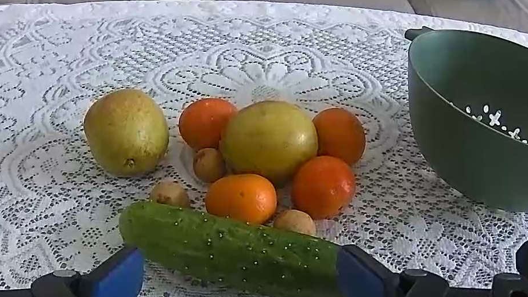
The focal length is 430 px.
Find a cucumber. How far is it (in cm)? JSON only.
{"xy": [267, 261], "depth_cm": 22.2}
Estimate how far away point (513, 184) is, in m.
0.248
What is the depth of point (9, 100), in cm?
40.6
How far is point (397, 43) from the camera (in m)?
0.521
